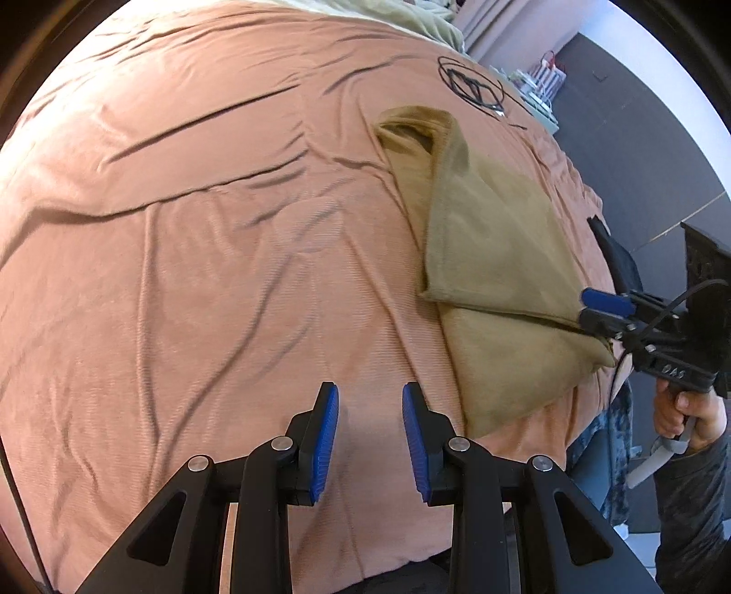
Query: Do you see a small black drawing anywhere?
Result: No.
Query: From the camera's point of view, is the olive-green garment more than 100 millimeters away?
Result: Yes.
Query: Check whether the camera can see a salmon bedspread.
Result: Yes.
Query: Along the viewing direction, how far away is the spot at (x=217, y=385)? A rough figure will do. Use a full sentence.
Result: The z-distance from the camera to the spot at (x=217, y=385) is 132 millimeters.
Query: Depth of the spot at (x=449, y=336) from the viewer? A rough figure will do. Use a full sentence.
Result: Measured from the camera, the spot at (x=449, y=336) is 192 millimeters away.
